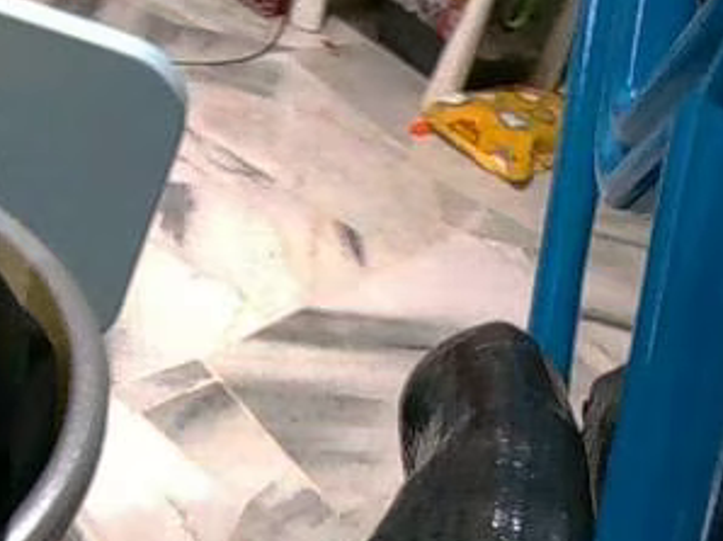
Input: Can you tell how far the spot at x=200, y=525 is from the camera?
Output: 105.1 centimeters
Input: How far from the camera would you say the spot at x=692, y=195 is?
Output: 6.0 centimeters
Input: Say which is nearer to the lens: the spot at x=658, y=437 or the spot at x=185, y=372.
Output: the spot at x=658, y=437
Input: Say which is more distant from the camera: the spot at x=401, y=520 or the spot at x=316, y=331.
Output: the spot at x=316, y=331
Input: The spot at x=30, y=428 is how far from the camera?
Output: 35.0 centimeters
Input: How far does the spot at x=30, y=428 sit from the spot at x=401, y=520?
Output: 31.0 centimeters
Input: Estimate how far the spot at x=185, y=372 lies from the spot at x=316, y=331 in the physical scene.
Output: 20.7 centimeters
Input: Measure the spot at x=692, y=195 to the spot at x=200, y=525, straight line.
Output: 104.8 centimeters
